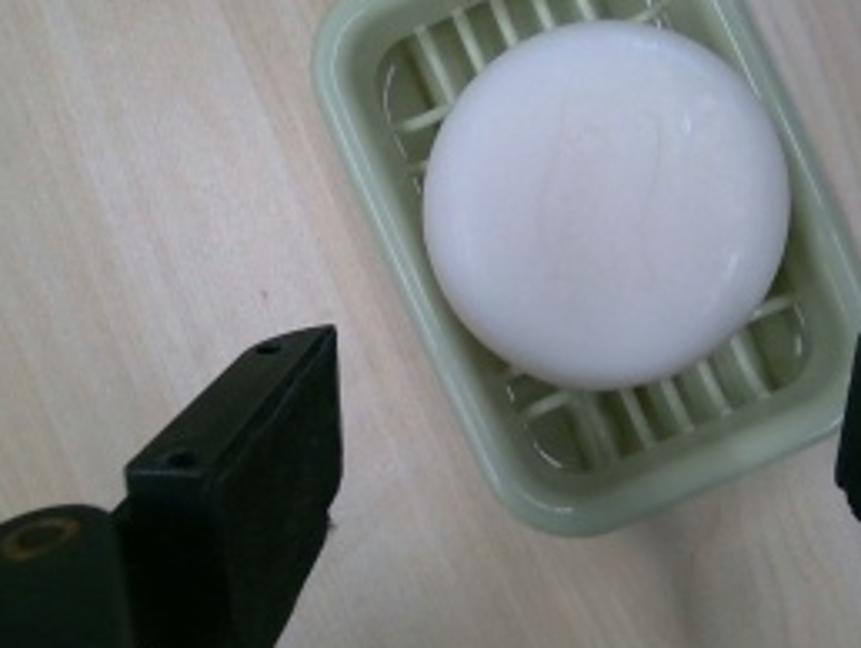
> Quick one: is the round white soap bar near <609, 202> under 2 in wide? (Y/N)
N
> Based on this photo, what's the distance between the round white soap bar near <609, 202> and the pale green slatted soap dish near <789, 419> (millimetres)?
That's roughly 61 mm.
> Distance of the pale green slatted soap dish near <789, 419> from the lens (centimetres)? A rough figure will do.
That's 15 cm.
